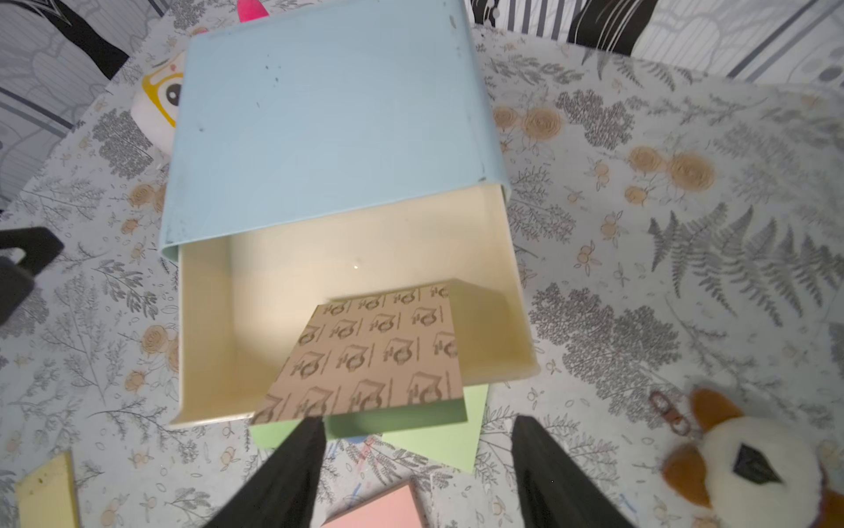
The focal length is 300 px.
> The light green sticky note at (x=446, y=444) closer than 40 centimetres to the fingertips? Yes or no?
Yes
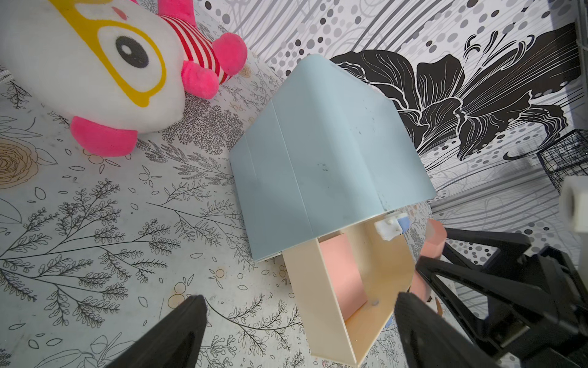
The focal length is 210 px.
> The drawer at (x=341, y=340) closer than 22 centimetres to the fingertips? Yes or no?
Yes
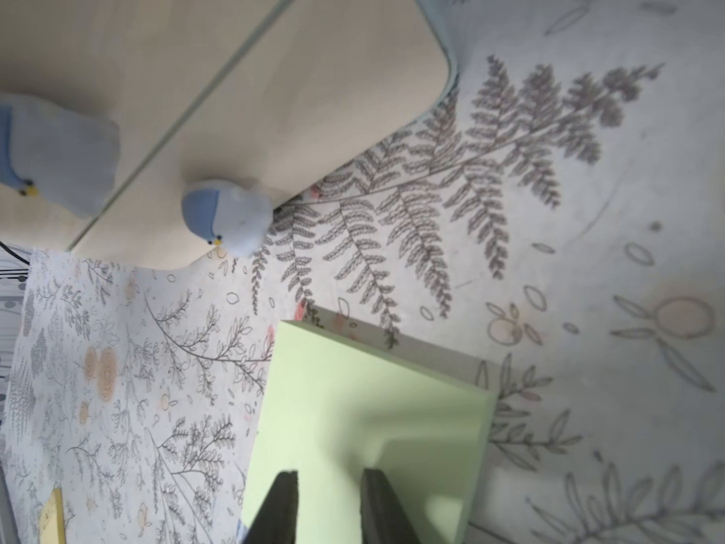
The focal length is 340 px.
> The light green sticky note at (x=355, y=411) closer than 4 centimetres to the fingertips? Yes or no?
Yes
